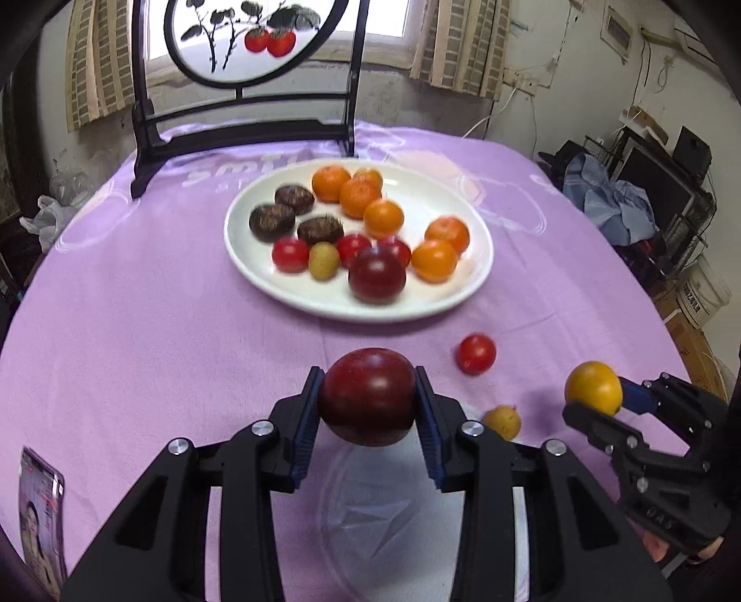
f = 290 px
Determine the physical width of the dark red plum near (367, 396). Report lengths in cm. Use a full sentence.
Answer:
For the dark red plum near (367, 396), the width is 3.6 cm.
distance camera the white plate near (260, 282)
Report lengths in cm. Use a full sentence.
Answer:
The z-distance from the camera to the white plate near (260, 282) is 18.3 cm.
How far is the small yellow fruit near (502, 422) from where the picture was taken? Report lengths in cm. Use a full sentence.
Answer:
From the viewpoint of this photo, the small yellow fruit near (502, 422) is 15.7 cm away.
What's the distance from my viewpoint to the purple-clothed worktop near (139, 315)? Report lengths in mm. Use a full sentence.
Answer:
In this image, the depth of the purple-clothed worktop near (139, 315) is roughly 190 mm.
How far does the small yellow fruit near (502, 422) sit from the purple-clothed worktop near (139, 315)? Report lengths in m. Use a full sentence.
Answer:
Going straight from the purple-clothed worktop near (139, 315) to the small yellow fruit near (502, 422) covers 0.294 m.
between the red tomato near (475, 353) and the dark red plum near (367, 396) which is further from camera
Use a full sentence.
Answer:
Comparing how far the red tomato near (475, 353) and the dark red plum near (367, 396) are from the camera, the farther is the red tomato.
